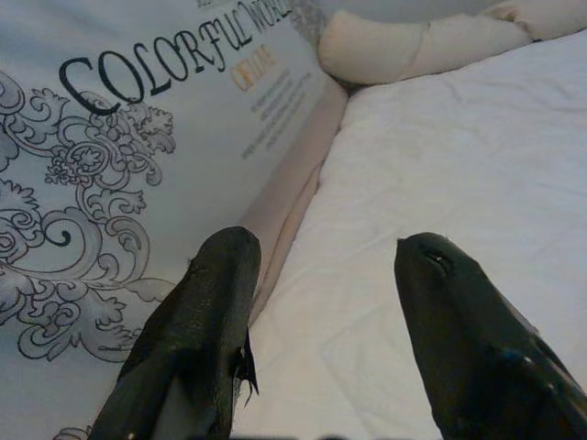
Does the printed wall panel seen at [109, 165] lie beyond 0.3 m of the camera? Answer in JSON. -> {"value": true}
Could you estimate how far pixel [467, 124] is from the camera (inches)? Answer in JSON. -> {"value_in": 27}
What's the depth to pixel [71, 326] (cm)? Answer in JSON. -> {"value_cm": 28}
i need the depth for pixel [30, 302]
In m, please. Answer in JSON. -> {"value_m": 0.26}
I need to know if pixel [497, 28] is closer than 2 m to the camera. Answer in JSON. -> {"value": true}
